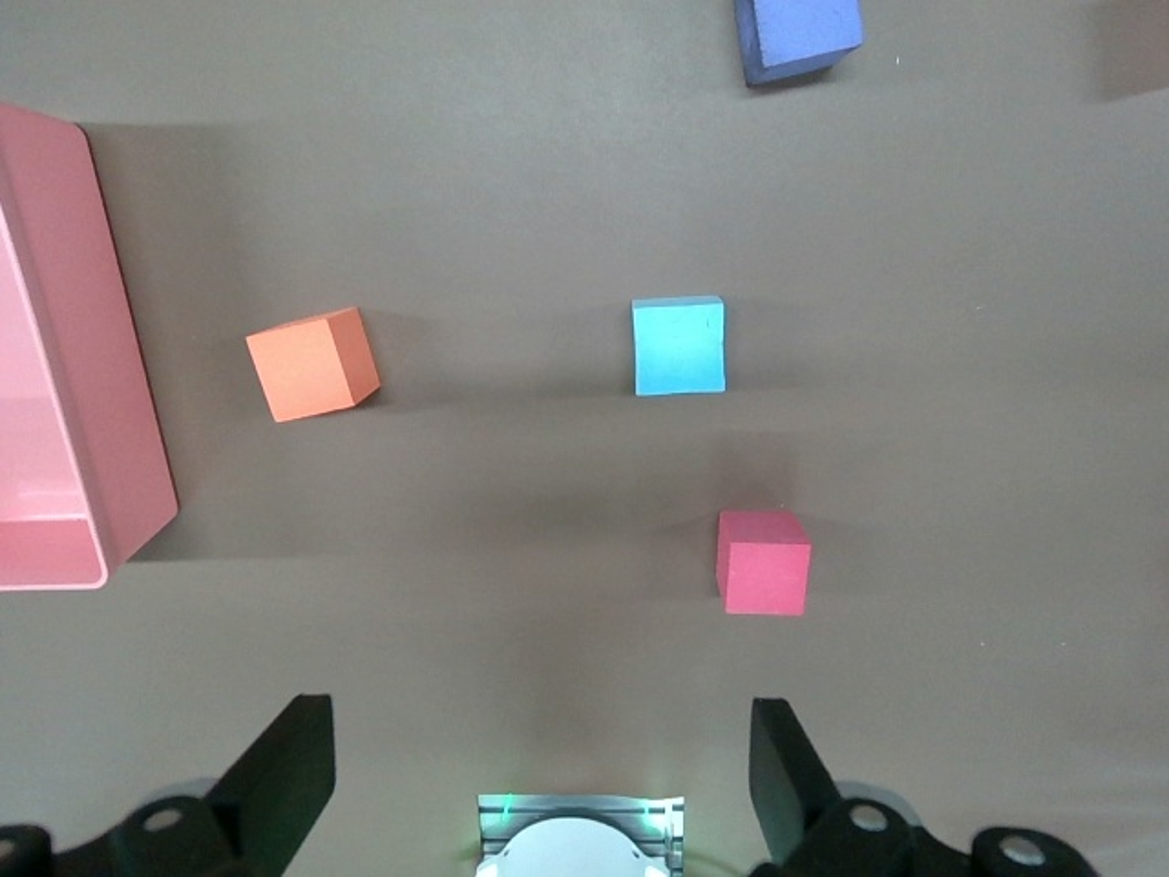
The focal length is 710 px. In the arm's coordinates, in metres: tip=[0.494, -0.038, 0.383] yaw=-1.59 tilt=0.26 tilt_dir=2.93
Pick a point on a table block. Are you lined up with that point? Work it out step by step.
Table block: pixel (764, 549)
Spot straight below the gripper: (601, 354)
Error right in the picture ≈ 0.119 m
Error up in the picture ≈ -0.131 m
Picture right, in the arm's axes = (cos(yaw), sin(yaw)) = (cos(-1.59), sin(-1.59)) = (-0.019, -1.000)
Picture up, in the arm's axes = (-sin(yaw), cos(yaw)) = (1.000, -0.019)
Move = error right · picture right + error up · picture up = 0.119 · (-0.019, -1.000) + (-0.131) · (1.000, -0.019) = (-0.133, -0.117) m
Goal = tip + move = (0.494, -0.038) + (-0.133, -0.117) = (0.361, -0.155) m
Distance to move = √((-0.133)² + (-0.117)²) = 0.177 m
Lined up (within 0.02 m)? 0.177 ≥ 0.02, so no
